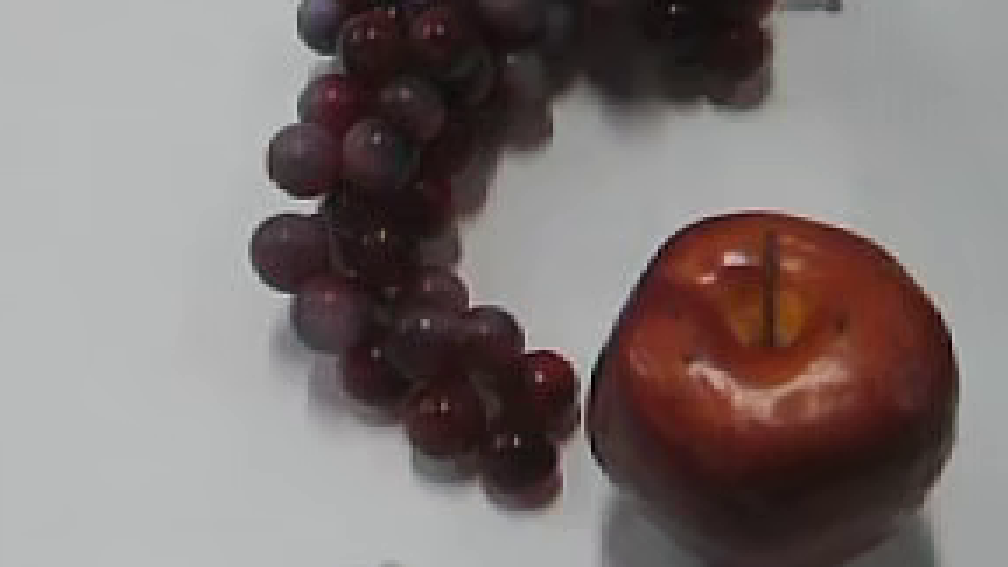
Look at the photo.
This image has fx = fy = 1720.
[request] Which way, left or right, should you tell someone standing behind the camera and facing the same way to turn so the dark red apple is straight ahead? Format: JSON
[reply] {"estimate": "right"}
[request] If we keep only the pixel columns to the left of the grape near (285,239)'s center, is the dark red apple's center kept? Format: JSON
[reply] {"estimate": "no"}
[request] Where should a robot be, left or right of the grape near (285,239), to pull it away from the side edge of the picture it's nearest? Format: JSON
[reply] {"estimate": "right"}
